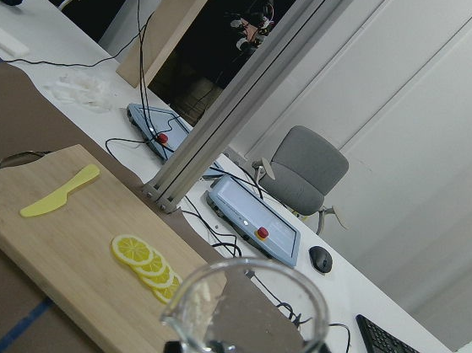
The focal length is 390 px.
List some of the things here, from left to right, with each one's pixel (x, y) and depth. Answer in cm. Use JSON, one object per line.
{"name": "yellow plastic knife", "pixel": [57, 198], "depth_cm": 52.2}
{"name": "clear plastic bag", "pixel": [94, 93], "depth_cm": 105.0}
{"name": "lemon slice", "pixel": [132, 250], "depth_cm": 53.0}
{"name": "lemon slice", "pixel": [155, 268], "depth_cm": 52.7}
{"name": "lemon slice", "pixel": [165, 295], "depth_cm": 51.3}
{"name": "lemon slice", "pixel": [165, 279], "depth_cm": 52.7}
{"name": "gray office chair", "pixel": [305, 167], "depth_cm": 218.6}
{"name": "black computer mouse", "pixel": [321, 259], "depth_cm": 117.1}

